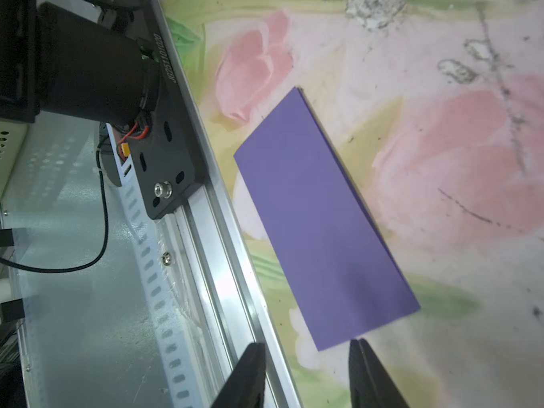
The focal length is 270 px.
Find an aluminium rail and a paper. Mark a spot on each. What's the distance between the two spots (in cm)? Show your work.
Aluminium rail: at (222, 258), depth ≈ 18.5 cm
Paper: at (323, 225), depth ≈ 14.1 cm
Offset in the image plane ≈ 7.0 cm
Depth offset = 18.5 - 14.1 = 4.4 cm
Distance = sqrt(offset in the image plane^2 + depth offset^2) = sqrt(7.0^2 + 4.4^2) = 8.3 cm
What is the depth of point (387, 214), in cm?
12.3
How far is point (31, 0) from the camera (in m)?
0.158
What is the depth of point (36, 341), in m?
0.405
